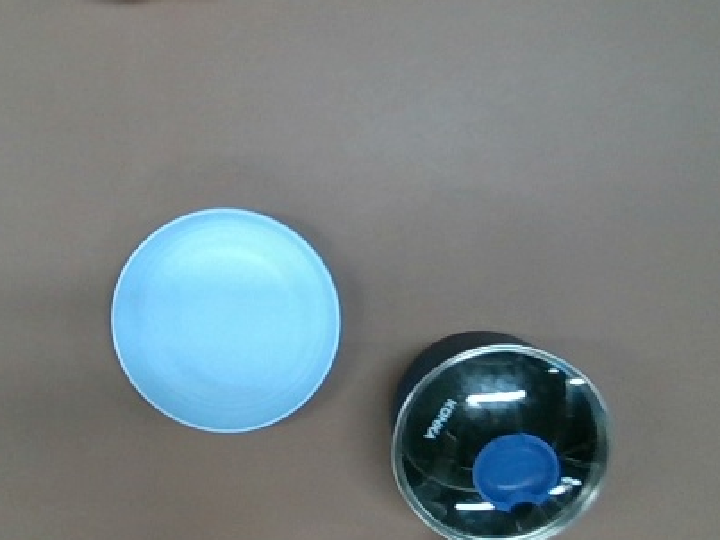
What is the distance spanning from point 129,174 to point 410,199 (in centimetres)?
24.7

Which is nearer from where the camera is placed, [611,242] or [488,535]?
[488,535]

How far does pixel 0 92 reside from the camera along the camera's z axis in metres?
0.585

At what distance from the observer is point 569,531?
0.652 m

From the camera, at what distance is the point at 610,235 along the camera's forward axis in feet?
2.044

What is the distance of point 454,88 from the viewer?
60.3 cm

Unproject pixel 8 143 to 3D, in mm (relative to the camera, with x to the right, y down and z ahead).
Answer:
(-311, -112, 590)

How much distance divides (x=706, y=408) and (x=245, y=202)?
1.484 feet

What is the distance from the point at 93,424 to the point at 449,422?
12.89 inches

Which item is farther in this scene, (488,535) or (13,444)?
(13,444)

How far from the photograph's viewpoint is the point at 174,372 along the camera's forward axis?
2.002 feet

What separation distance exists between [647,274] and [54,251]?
0.526m

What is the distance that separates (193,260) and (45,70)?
0.208 m

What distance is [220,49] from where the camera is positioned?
59.1 centimetres

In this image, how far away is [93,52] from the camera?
585 millimetres

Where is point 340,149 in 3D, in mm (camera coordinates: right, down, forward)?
(-18, -104, 606)

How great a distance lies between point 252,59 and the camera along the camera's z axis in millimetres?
593

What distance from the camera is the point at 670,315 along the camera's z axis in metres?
0.633

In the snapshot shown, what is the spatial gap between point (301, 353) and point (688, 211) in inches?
14.05

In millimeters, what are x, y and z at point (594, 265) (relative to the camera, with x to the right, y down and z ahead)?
(203, -3, 625)
